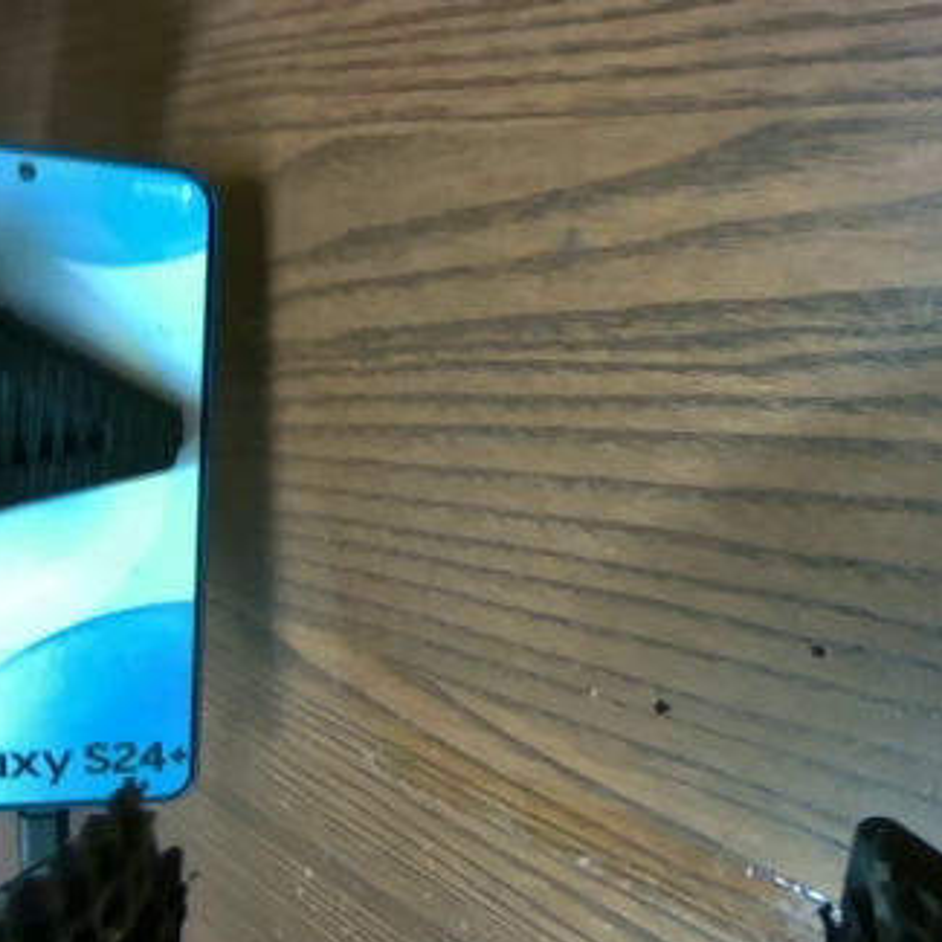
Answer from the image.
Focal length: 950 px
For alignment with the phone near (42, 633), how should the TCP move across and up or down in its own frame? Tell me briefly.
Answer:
Go 11.2 centimetres to the left and 4.3 centimetres down.
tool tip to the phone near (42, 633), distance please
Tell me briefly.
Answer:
The gap is 16.4 centimetres.
